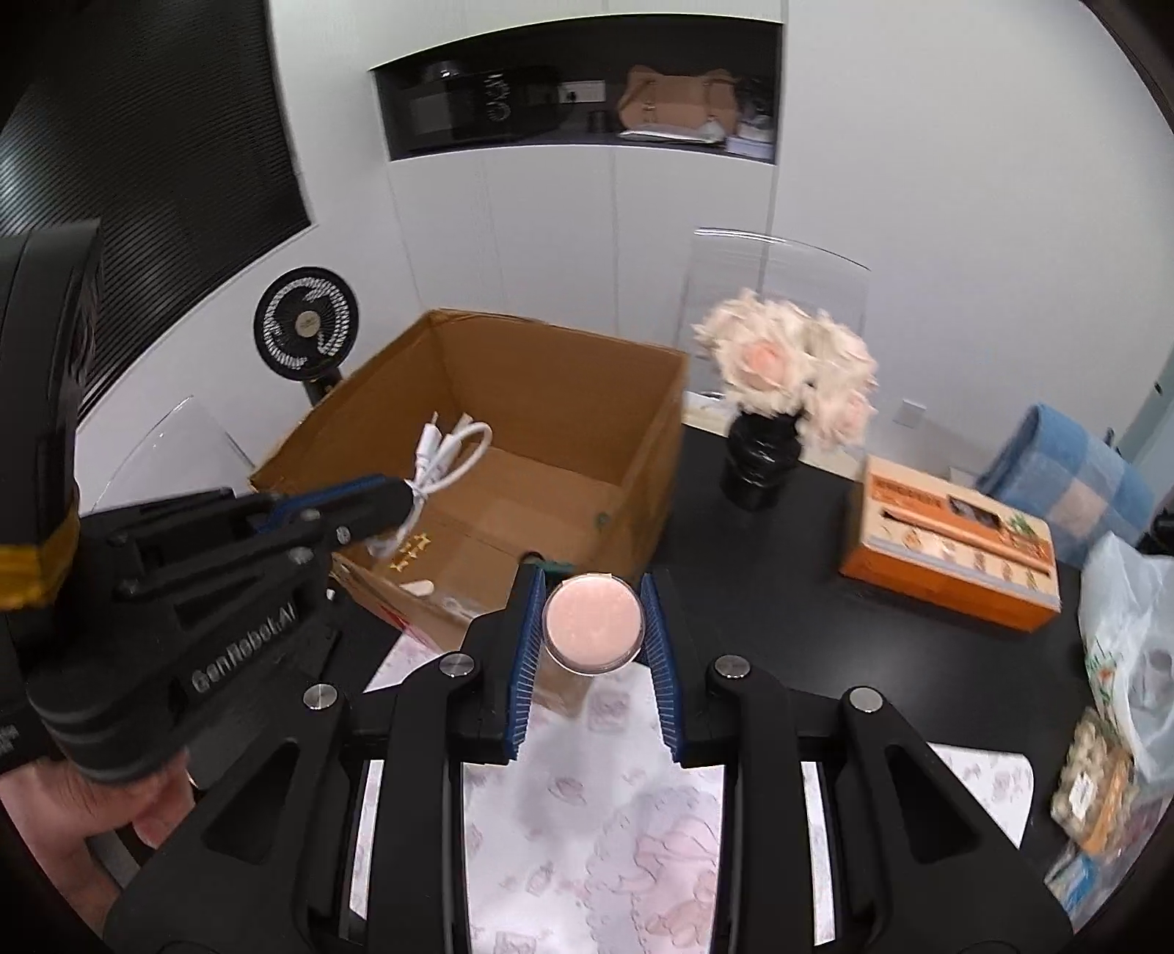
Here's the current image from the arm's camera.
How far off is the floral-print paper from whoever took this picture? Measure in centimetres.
32.1
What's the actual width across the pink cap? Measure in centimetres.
2.2
